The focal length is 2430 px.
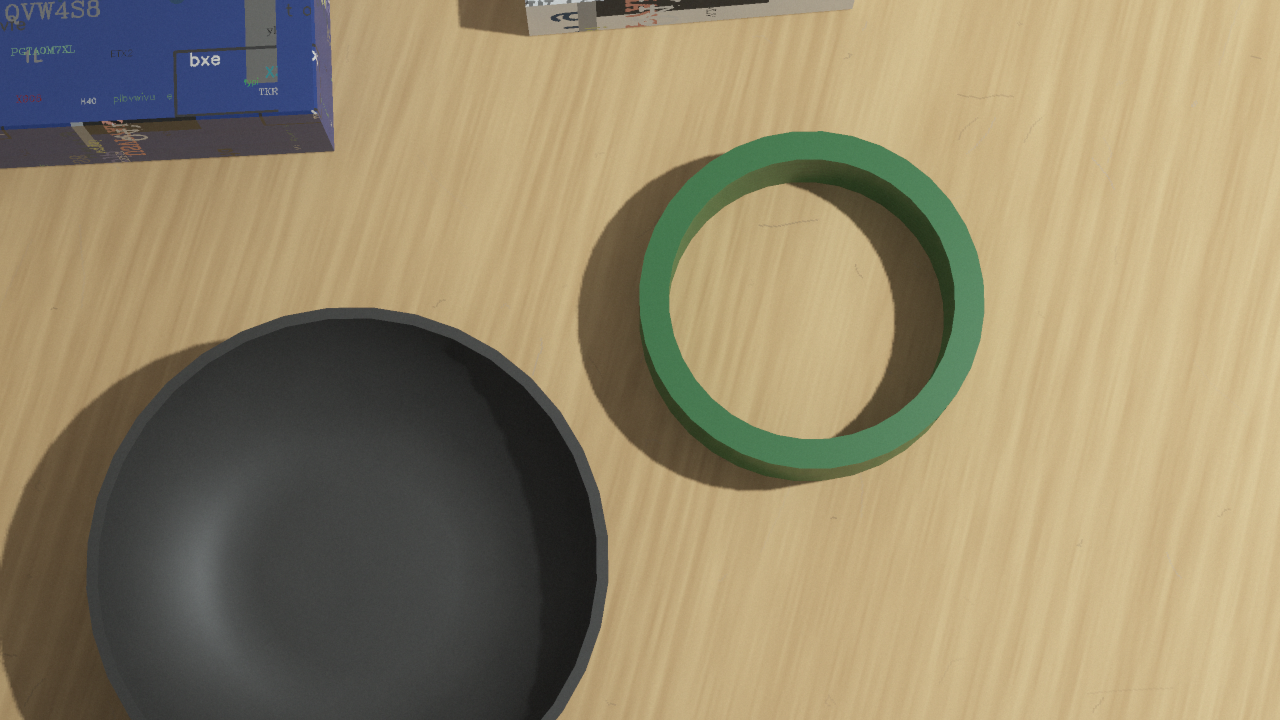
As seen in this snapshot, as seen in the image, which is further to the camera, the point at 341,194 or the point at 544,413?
the point at 341,194

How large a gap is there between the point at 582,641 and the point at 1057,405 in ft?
0.486

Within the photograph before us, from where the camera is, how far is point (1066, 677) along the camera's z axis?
2.137 feet

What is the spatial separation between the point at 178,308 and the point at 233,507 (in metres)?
0.059

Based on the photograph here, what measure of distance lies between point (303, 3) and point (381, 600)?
0.160 meters

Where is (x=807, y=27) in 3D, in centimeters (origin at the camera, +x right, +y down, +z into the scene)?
(4.7, -9.4, 68.5)

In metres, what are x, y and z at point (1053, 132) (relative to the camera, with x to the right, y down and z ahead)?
(0.115, -0.063, 0.679)

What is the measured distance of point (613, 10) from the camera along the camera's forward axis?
66.8cm

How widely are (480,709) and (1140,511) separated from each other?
18.6 cm

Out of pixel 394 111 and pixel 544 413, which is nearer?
pixel 544 413

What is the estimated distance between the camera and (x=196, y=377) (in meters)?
0.635

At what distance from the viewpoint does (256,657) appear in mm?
648

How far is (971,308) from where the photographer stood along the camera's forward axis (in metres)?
0.645

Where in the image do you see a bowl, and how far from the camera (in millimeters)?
(348,533), 654 millimeters

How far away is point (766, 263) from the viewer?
2.205ft

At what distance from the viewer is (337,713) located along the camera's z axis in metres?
0.644

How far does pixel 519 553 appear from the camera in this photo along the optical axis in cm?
65.0
